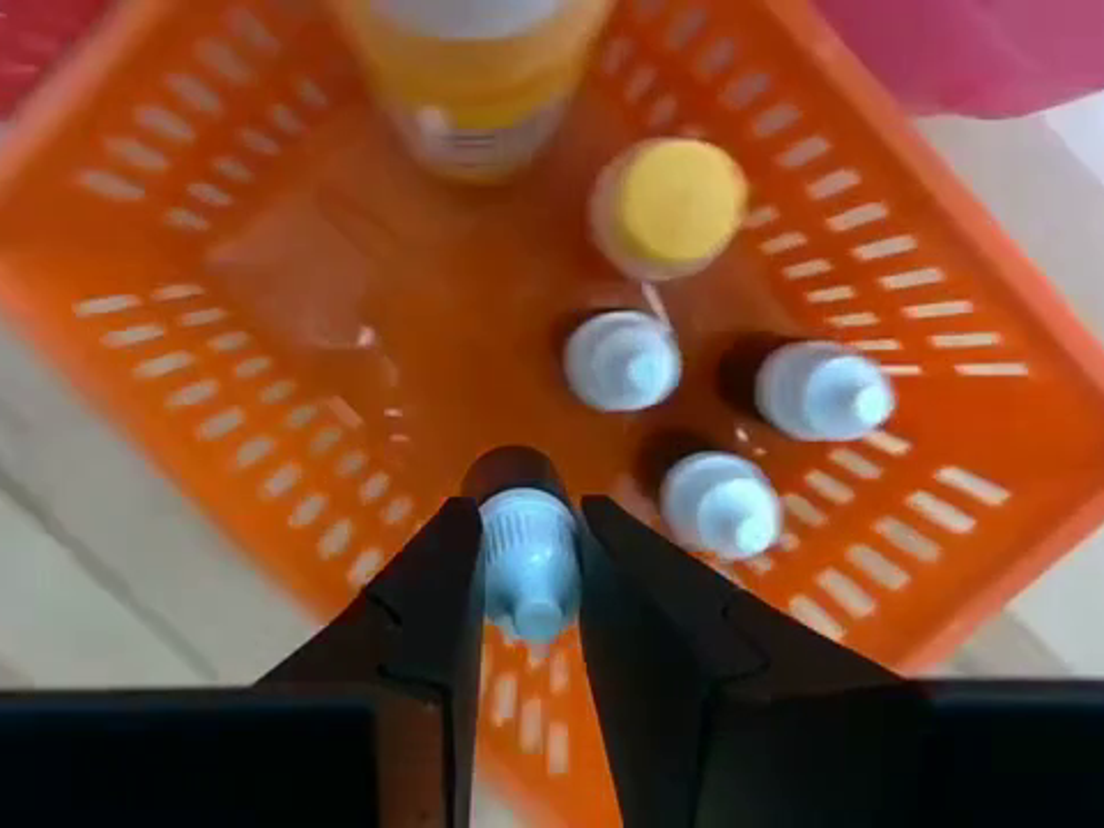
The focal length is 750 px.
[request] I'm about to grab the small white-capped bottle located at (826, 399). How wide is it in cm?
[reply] About 2.2 cm.
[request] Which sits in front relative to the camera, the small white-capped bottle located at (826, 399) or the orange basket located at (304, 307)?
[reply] The small white-capped bottle.
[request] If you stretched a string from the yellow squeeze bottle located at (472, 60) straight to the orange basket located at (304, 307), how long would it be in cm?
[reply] About 9.3 cm.
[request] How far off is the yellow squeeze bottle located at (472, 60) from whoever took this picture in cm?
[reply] About 8.0 cm.
